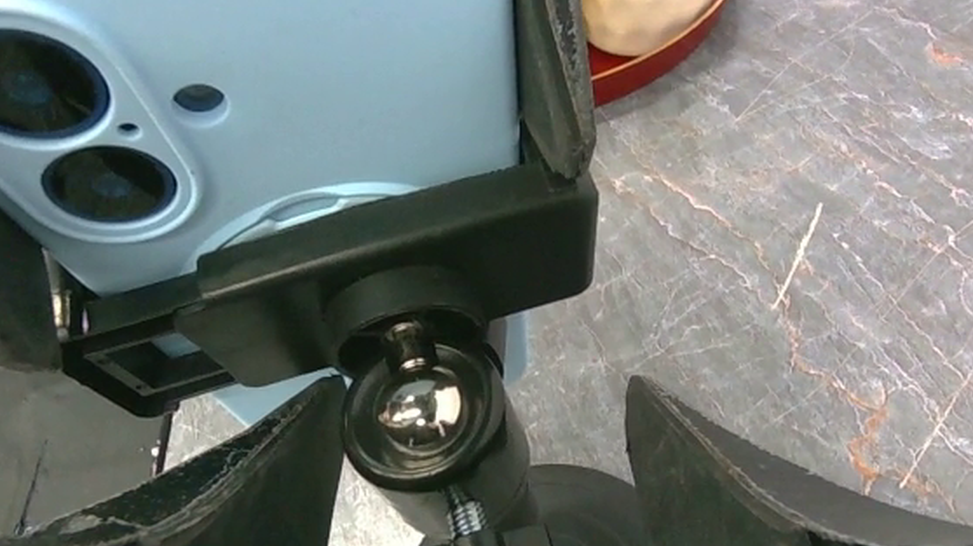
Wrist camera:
**Question:** In photo terms, if a rope tied to the phone is pulled leftwards, does the phone move away from the centre or toward the centre?
**Answer:** Away from the centre

**Question:** If the camera pans right, does the phone leave the frame later or earlier than whatever is at the centre right now?
**Answer:** Earlier

